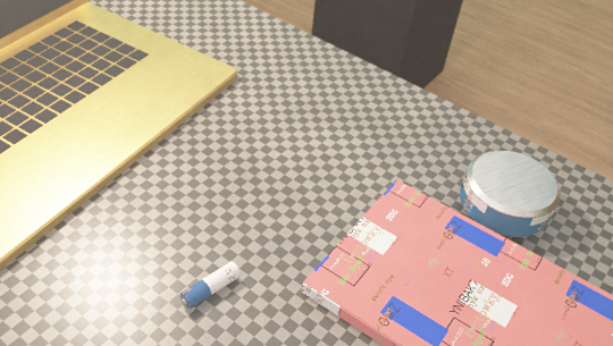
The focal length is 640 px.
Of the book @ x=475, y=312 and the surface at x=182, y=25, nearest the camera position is the book @ x=475, y=312.
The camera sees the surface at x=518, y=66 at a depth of 208.7 cm.
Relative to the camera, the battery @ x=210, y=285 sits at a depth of 50.3 cm.
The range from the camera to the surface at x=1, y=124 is 61.4 cm.
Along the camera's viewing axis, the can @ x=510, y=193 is 57.4 cm out.
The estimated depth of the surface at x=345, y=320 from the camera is 50.6 cm.
